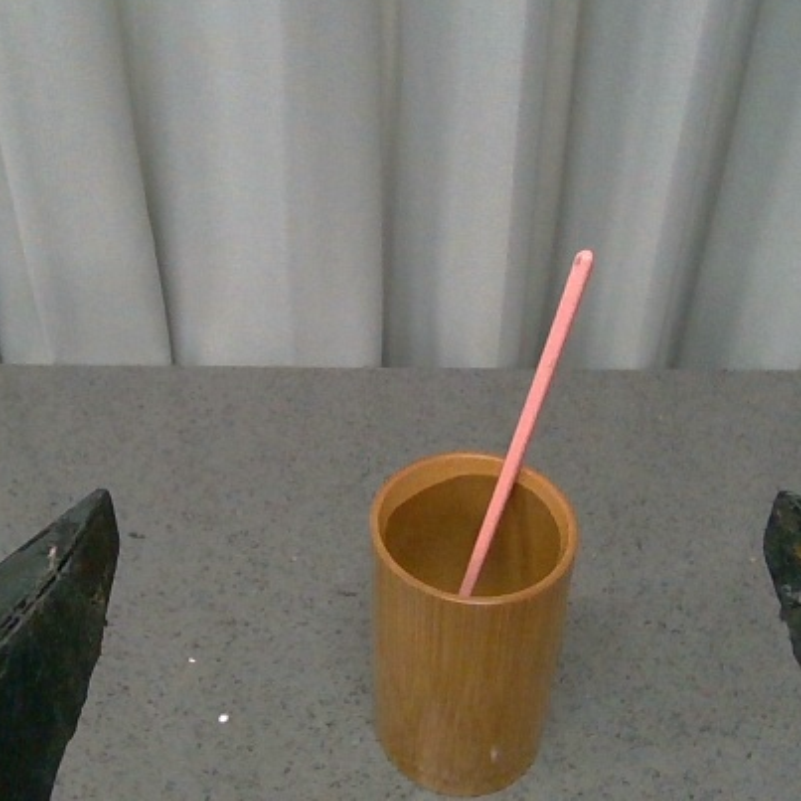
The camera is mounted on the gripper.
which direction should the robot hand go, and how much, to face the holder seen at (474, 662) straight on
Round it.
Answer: right: 3 cm, down: 18 cm
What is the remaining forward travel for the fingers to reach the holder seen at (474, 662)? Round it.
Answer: 12 cm
